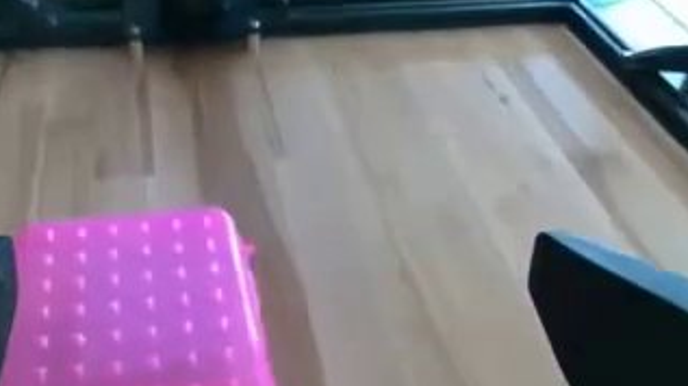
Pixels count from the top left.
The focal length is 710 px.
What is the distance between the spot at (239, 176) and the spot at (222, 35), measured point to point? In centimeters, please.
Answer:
approx. 18.1 cm
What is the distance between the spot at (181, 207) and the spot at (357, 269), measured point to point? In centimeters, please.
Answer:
approx. 12.6 cm
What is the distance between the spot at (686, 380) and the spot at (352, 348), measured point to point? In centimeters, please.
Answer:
approx. 33.9 cm
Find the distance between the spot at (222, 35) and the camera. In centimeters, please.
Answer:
approx. 62.9 cm
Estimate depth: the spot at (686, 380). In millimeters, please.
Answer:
approx. 86 mm
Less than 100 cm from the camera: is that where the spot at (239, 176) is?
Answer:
yep
